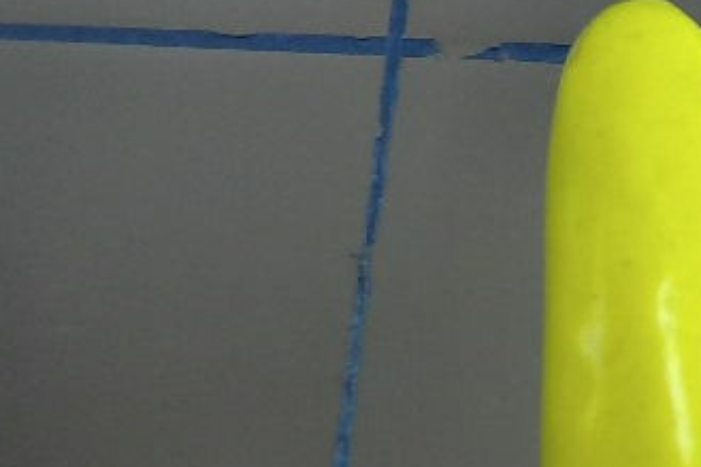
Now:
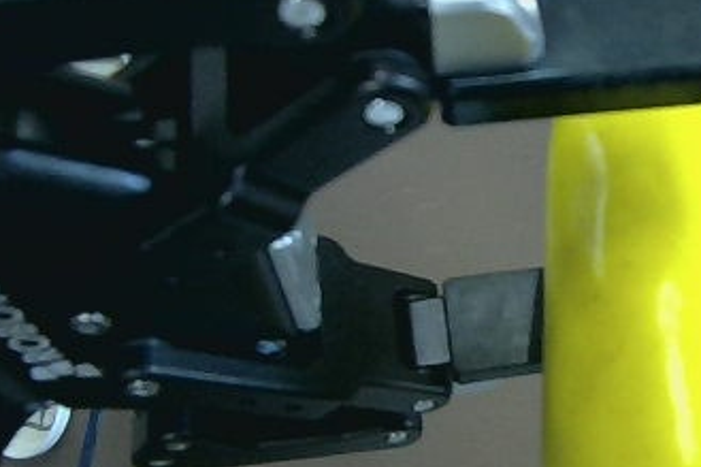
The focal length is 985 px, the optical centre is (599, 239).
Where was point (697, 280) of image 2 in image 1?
moved
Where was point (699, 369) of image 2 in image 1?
moved
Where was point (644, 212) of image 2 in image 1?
moved
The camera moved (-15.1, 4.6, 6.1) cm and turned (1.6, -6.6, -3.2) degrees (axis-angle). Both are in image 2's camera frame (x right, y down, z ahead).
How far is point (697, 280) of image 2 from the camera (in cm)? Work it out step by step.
In image 1: it moved, so can't triangulate
Estimated depth ≈ 13.6 cm
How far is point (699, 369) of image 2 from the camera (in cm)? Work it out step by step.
In image 1: it moved, so can't triangulate
Estimated depth ≈ 13.0 cm
